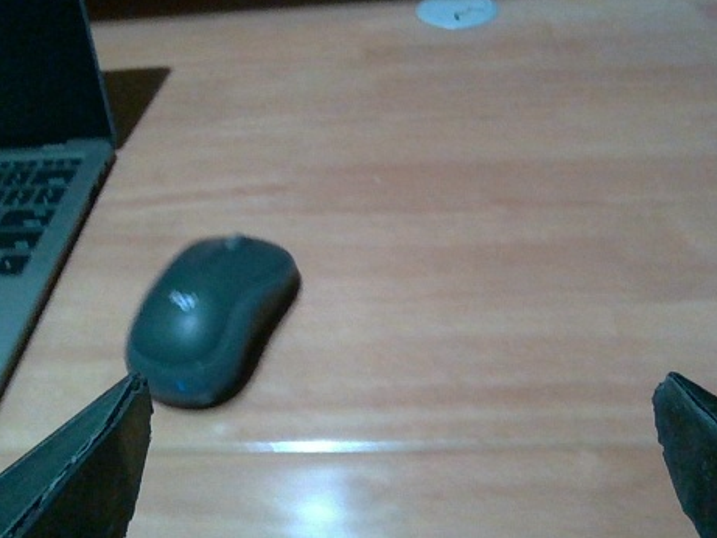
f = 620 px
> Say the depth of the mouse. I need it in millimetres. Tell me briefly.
The image puts the mouse at a depth of 264mm.
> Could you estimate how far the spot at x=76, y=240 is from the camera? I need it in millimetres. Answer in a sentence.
Relative to the camera, the spot at x=76, y=240 sits at a depth of 352mm.
